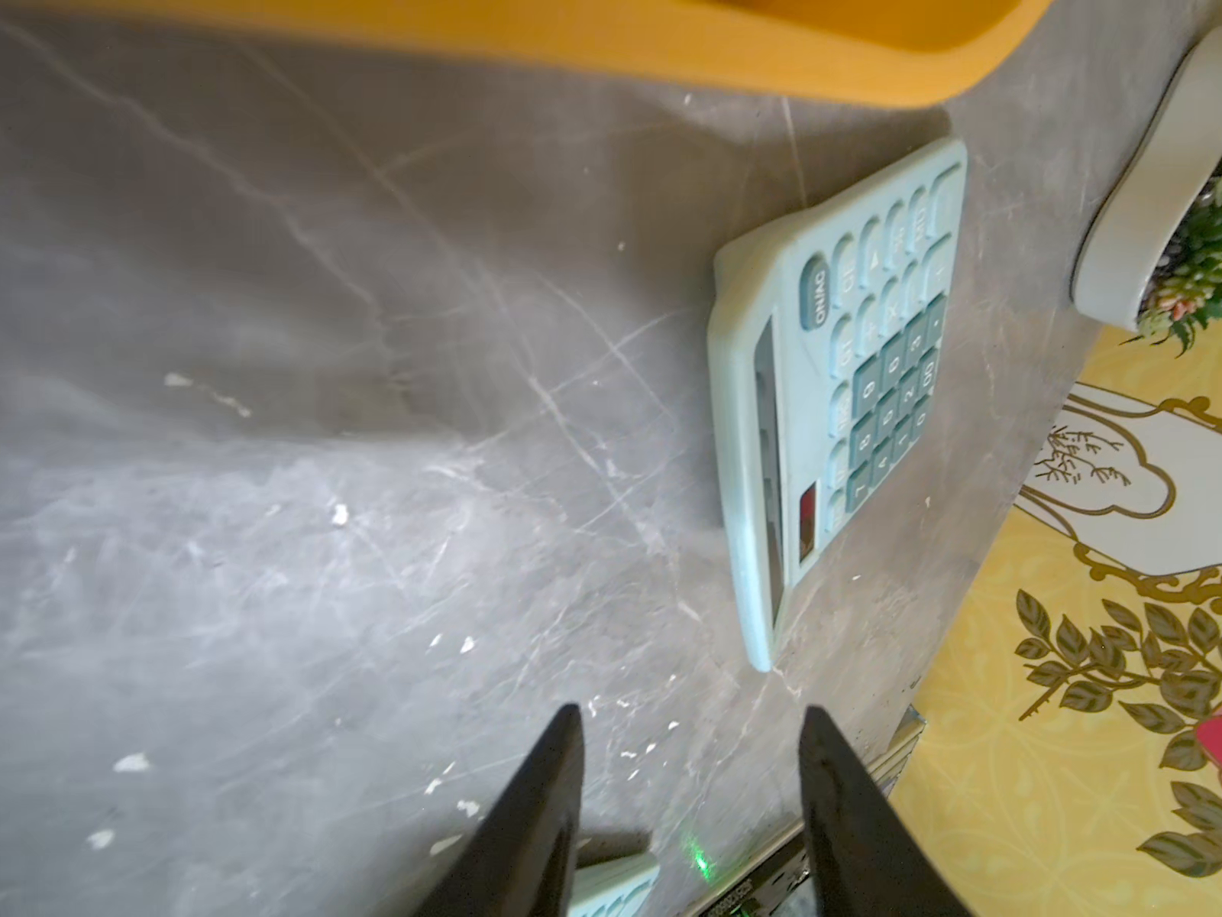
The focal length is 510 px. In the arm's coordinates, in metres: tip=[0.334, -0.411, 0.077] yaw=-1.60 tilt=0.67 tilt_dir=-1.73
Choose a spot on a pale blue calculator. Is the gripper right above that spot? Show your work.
Pale blue calculator: at (825, 326)
Going straight down, the gripper lands at: (530, 532)
Offset right in the image ≈ 0.082 m
Offset up in the image ≈ 0.044 m
Image right, in the arm's axes = (cos(yaw), sin(yaw)) = (cos(-1.60), sin(-1.60)) = (-0.029, -1.000)
Image up, in the arm's axes = (-sin(yaw), cos(yaw)) = (1.000, -0.029)
Move = offset right × image right + offset up × image up = 0.082 × (-0.029, -1.000) + 0.044 × (1.000, -0.029) = (0.042, -0.083) m
Goal = tip + move = (0.334, -0.411) + (0.042, -0.083) = (0.376, -0.494) m
Distance to move = √(0.042² + (-0.083)²) = 0.093 m
Lined up (within 0.02 m)? 0.093 ≥ 0.02, so no
